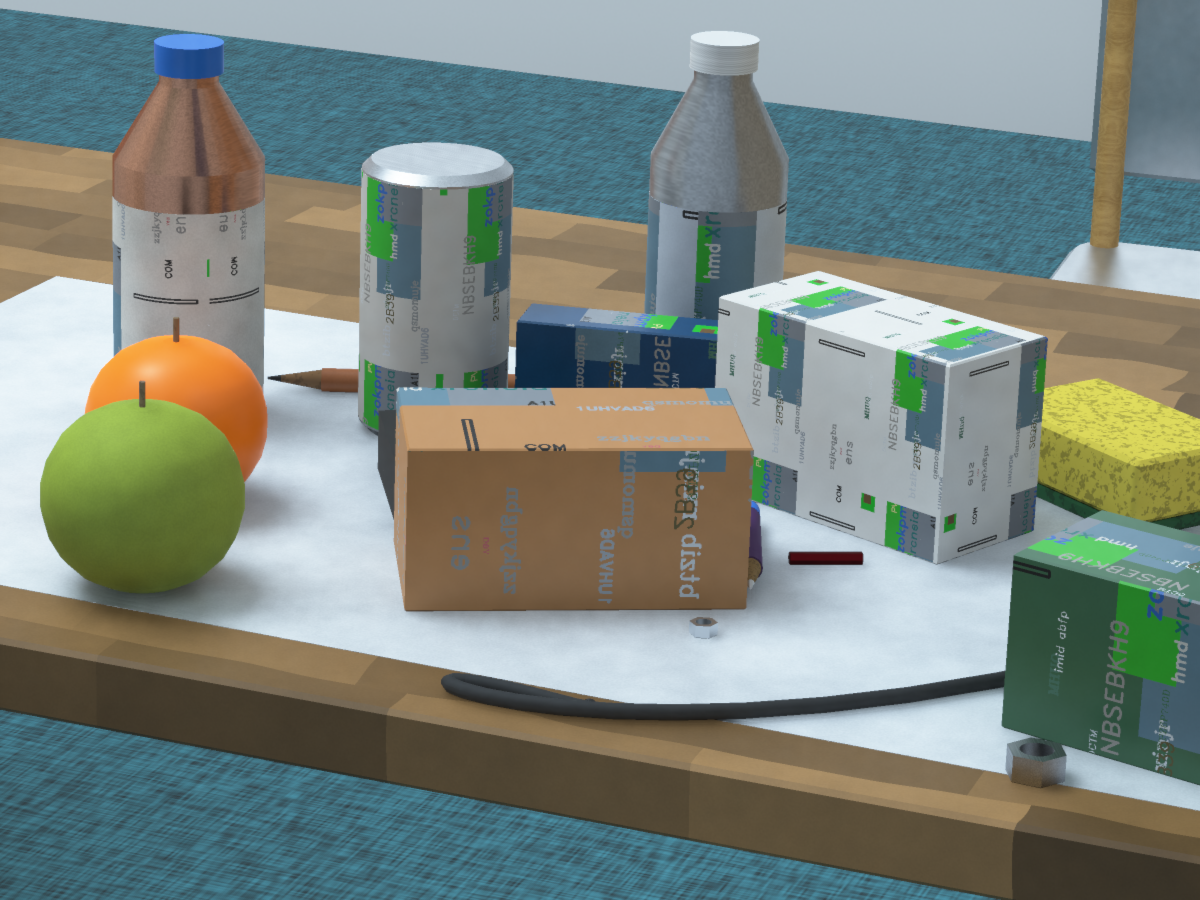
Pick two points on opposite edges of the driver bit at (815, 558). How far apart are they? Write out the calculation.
Actual span ≈ 3.1 cm
Opposite edges: (788, 558), (863, 558)
Span in pixels = 863 − 788 = 75 px
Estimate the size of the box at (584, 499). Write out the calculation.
Actual span ≈ 14.0 cm
Opposite edges: (394, 499), (751, 499)
Span in pixels = 751 − 394 = 357 px
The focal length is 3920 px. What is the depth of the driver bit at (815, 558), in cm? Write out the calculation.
Distance from the camera = focal length × actual span / span in pixels = 3920 × 3.1 / 75 = 162.0 cm
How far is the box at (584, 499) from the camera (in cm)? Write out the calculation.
Distance from the camera = focal length × actual span / span in pixels = 3920 × 14.0 / 357 = 153.7 cm
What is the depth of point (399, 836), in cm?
357.4
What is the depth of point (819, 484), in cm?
163.0
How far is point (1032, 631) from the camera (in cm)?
141.3
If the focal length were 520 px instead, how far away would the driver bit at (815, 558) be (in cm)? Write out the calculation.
Distance from the camera = focal length × actual span / span in pixels = 520 × 3.1 / 75 = 21.5 cm
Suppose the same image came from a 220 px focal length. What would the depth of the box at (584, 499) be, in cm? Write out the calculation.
Distance from the camera = focal length × actual span / span in pixels = 220 × 14.0 / 357 = 8.6 cm
